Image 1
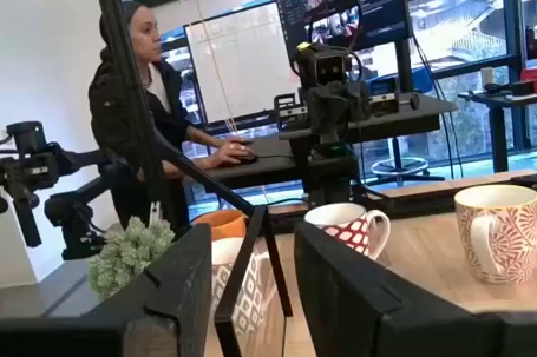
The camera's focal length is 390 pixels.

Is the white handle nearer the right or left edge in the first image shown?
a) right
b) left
a
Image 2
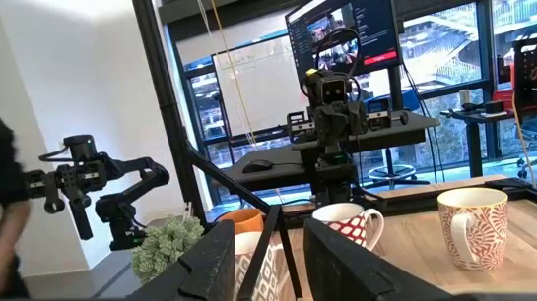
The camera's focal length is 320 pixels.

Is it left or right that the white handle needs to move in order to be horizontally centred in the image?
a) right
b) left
b
